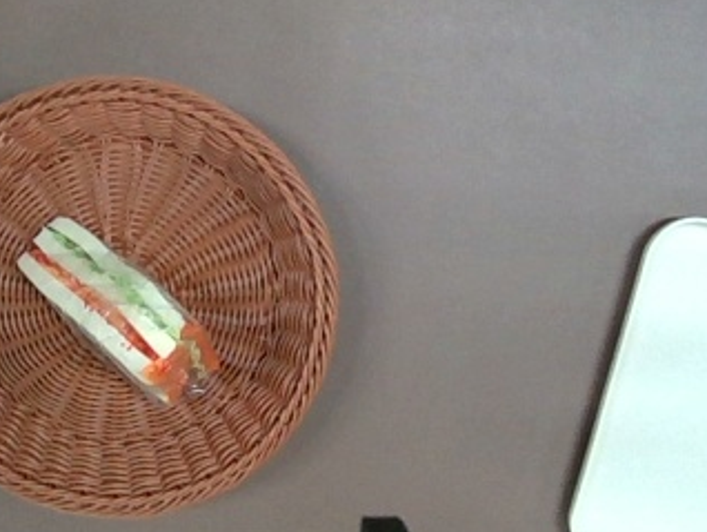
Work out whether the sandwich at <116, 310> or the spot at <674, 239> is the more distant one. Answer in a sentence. The spot at <674, 239> is the more distant one.
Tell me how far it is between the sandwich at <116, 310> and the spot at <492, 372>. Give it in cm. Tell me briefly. Just about 28.7 cm.
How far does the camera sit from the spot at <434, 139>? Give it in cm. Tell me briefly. 61.6 cm.
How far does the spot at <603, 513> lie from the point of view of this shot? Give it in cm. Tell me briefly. 68.1 cm, roughly.
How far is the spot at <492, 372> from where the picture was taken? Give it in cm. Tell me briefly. 65.2 cm, roughly.
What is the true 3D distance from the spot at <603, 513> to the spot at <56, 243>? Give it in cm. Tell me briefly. Roughly 44.8 cm.
